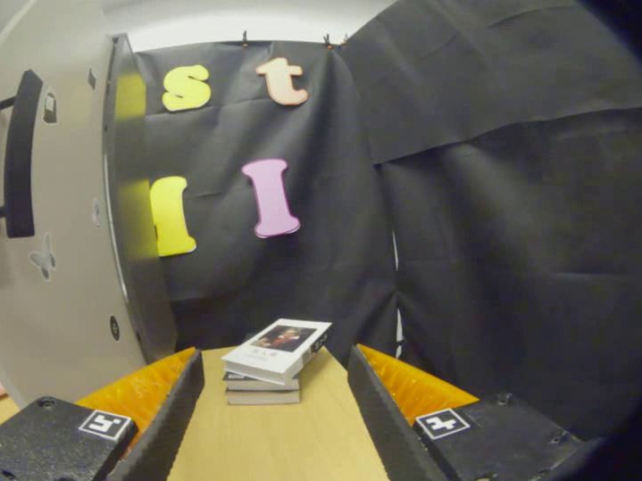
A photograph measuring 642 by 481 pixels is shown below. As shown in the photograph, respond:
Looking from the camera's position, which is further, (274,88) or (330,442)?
(274,88)

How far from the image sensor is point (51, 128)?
175mm

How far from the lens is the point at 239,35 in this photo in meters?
0.95

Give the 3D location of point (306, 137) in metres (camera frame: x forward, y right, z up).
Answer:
(0.986, -0.041, 0.424)

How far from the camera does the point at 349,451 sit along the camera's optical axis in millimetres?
370

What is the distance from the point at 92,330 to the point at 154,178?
76.1 cm

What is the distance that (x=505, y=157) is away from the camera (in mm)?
609

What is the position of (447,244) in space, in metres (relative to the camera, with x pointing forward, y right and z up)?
(0.839, 0.400, -0.015)

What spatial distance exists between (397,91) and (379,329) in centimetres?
102.3

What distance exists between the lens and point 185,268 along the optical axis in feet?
2.87

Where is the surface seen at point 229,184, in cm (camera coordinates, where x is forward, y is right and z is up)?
(94.9, -31.4, 22.6)

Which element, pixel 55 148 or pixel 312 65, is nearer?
pixel 55 148

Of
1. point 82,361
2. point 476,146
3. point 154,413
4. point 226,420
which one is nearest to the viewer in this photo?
point 154,413

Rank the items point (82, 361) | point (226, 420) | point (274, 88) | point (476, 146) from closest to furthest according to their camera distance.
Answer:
point (82, 361) → point (226, 420) → point (476, 146) → point (274, 88)

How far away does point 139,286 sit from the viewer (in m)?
0.45

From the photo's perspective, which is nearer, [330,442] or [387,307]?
[330,442]

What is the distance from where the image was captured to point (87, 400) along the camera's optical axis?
6.5 cm

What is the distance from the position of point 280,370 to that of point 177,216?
0.66 m

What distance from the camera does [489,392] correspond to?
2.275 ft

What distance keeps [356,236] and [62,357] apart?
3.162ft

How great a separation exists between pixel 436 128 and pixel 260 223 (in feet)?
2.22

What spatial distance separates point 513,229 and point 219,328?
1.00 m

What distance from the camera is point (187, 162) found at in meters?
0.89
